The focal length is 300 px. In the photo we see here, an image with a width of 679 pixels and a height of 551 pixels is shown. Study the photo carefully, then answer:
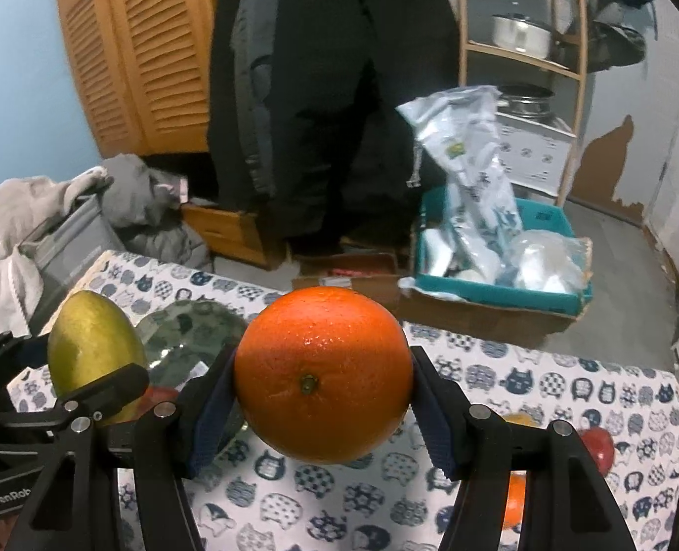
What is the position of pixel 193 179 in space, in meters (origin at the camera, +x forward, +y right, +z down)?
(0.975, -0.522, -0.347)

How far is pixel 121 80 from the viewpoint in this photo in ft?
1.974

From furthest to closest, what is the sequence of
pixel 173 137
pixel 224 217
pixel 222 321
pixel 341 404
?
pixel 224 217 > pixel 173 137 > pixel 222 321 > pixel 341 404

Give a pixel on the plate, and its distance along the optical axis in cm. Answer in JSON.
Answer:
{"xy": [187, 325], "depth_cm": 42.2}

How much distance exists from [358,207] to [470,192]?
268 mm

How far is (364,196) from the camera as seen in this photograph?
2.079 feet

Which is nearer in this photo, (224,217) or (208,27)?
(208,27)

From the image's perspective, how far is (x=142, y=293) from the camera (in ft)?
1.527

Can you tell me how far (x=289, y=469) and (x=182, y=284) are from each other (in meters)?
0.348

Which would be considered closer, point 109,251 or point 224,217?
point 109,251

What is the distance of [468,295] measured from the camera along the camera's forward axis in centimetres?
48.2

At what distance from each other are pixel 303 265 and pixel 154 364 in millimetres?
562

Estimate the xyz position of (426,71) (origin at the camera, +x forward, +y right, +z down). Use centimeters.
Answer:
(47.1, 17.2, -38.6)

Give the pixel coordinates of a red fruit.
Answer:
(600, 446)

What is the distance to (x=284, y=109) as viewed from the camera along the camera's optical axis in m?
0.454

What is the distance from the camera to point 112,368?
0.115 metres

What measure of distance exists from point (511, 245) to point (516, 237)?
0.057 ft

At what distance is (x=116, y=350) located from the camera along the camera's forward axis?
0.396 feet

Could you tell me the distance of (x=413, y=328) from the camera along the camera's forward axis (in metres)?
0.377
